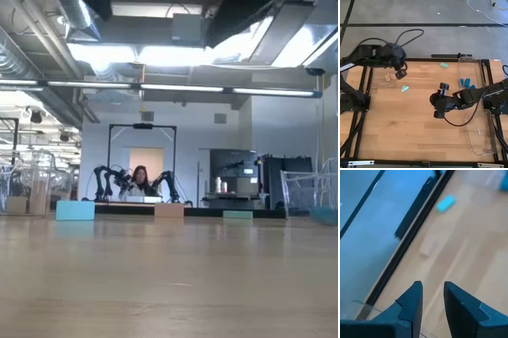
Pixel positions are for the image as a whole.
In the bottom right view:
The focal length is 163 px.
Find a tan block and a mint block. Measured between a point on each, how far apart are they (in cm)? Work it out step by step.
Tan block: pixel (429, 245), depth: about 46.4 cm
Mint block: pixel (445, 204), depth: about 50.6 cm
Offset across the image: about 14.6 cm
Depth offset = 50.6 - 46.4 = 4.2 cm
Total distance = sqrt(offset across the image^2 + depth offset^2) = sqrt(14.6^2 + 4.2^2) = 15.2 cm
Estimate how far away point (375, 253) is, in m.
1.394
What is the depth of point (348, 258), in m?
1.455
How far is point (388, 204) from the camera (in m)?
1.532
